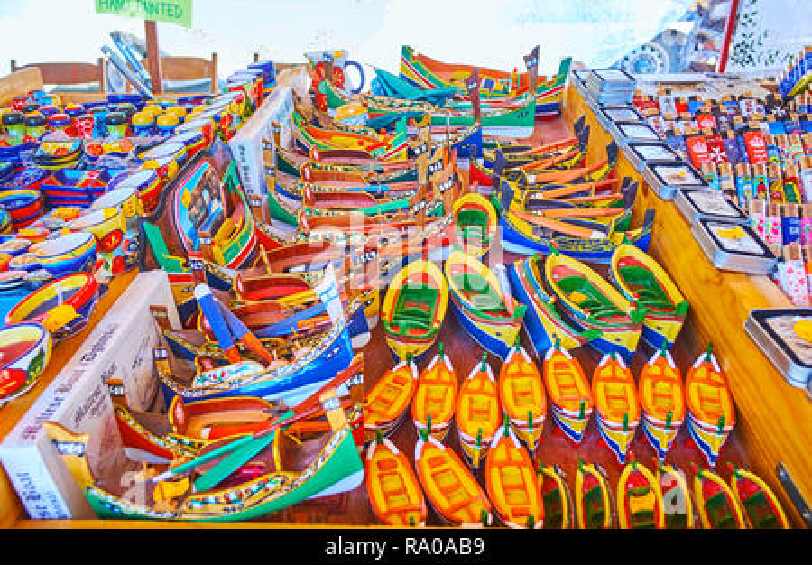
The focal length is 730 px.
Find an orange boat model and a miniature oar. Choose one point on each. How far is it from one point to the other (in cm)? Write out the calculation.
Orange boat model: at (708, 407), depth ≈ 59.2 cm
Miniature oar: at (217, 324), depth ≈ 55.1 cm
Gap across the image ≈ 39.3 cm
Depth gap = 59.2 − 55.1 = 4.1 cm
Total distance = √(gap across the image² + depth gap²) = √(39.3² + 4.1²) = 39.5 cm
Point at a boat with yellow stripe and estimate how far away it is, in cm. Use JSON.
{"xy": [513, 482], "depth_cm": 53.3}
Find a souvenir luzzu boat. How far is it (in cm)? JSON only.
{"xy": [231, 482], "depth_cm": 48.2}
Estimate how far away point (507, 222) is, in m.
0.808
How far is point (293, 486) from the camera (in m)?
0.458
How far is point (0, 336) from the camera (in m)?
0.480
